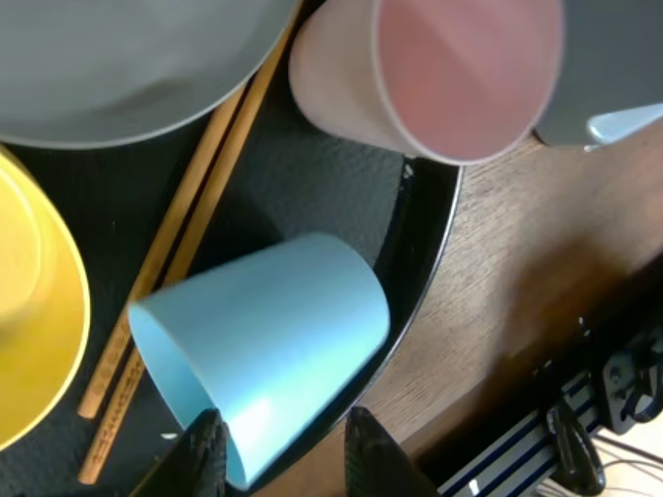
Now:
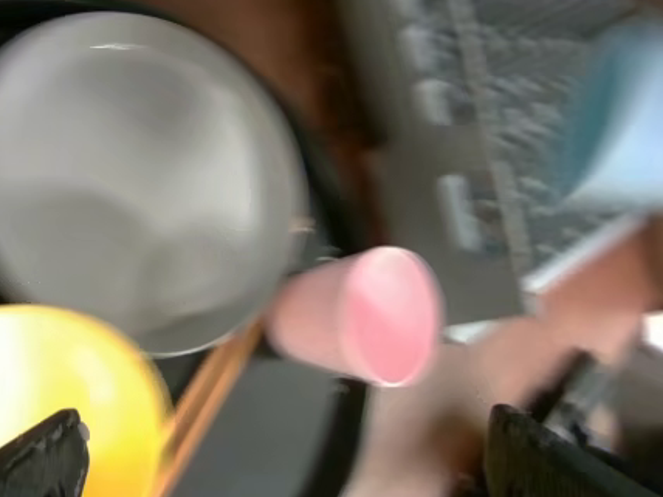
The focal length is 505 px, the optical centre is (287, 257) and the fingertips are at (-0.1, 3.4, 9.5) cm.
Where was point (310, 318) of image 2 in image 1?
[333, 59]
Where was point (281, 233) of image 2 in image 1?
out of view
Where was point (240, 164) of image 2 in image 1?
out of view
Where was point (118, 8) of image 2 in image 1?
out of view
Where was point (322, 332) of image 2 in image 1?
[356, 81]
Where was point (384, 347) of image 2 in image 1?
[447, 102]
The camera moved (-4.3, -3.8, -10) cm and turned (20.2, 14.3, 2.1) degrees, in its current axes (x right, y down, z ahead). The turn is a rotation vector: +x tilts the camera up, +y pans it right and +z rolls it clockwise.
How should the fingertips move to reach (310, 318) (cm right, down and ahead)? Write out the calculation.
Same point in image 1: (333, 59)
Lens distortion: small
Corrected for the turn = (333, 59) rotated by (-20.2, -14.3, -2.1) degrees = (202, 247)
Disparity in x = 202 - 310 = -108 px
Pixels from centre = 202 - 287 = -85 px
Depth = (focal length * move right - pixels from centre * move ahead) / disparity = (505 * (-4.3) - (-85) * (-10)) / (-108) = (-2171.5 - 850) / (-108) = -3021.5 / (-108) = 28.0 cm
Right of the camera = (x - centre x) * depth / focal length = (310 - 287) * 28.0 / 505 = 1.3 cm
Down from the camera = (y - centre y) * depth / focal length = (318 - 257) * 28.0 / 505 = 3.4 cm
From the fingertips = (right, down, depth) - fingertips = (1.3, 3.4, 28.0) - (-0.1, 3.4, 9.5) = (1.4, 0.0, 18.5) cm
Between the fingers? no
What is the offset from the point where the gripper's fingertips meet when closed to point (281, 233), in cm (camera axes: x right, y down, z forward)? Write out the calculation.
Same point in image 1: out of view, so can't triangulate
Depth: about 33.2 cm
Right of the camera = (x - centre x) * depth / focal length = (281 - 287) * 33.2 / 505 = -0.4 cm
Down from the camera = (y - centre y) * depth / focal length = (233 - 257) * 33.2 / 505 = -1.6 cm
From the fingertips = (right, down, depth) - fingertips = (-0.4, -1.6, 33.2) - (-0.1, 3.4, 9.5) = (-0.3, -5.0, 23.7) cm
Between the fingers? no
